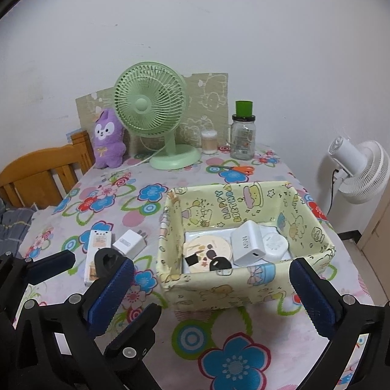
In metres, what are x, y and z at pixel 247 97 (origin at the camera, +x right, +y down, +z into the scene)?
(0.181, -0.355, 0.591)

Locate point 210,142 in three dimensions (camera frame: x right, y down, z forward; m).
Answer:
(0.050, -0.178, 0.618)

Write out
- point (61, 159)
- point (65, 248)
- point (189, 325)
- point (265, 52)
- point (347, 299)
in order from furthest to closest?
point (61, 159) → point (265, 52) → point (65, 248) → point (189, 325) → point (347, 299)

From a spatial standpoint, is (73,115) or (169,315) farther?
(73,115)

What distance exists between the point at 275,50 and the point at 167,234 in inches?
27.24

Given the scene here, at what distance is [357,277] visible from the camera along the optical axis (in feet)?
0.660

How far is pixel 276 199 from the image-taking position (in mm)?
291

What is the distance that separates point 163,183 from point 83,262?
0.286 meters

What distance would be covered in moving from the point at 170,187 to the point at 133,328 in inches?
16.17

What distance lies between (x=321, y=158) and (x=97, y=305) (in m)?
0.913

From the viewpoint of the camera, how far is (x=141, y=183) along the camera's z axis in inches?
20.11

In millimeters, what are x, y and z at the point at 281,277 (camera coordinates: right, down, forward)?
(84, 81, 157)

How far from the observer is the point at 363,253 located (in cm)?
90.0

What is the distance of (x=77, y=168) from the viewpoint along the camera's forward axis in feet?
2.434

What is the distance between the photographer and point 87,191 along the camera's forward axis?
1.679 feet

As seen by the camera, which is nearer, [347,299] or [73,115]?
[347,299]

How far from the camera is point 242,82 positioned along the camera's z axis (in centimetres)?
56.3

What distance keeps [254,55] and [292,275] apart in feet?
2.256

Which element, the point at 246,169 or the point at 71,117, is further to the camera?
the point at 71,117

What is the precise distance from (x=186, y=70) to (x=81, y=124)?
1.543ft

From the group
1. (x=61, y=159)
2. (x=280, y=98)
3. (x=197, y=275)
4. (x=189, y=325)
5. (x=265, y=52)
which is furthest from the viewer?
(x=61, y=159)

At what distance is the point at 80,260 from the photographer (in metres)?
0.299

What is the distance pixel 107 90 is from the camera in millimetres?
575
